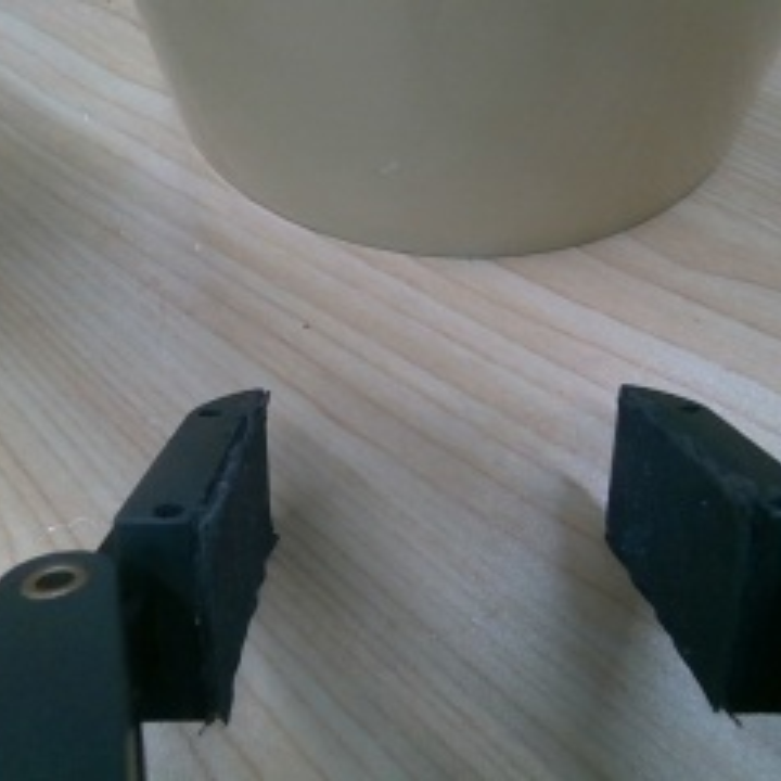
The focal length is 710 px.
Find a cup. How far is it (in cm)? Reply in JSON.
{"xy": [453, 125], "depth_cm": 11.2}
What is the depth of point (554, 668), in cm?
9.9
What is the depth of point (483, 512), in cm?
11.1
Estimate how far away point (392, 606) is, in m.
0.10
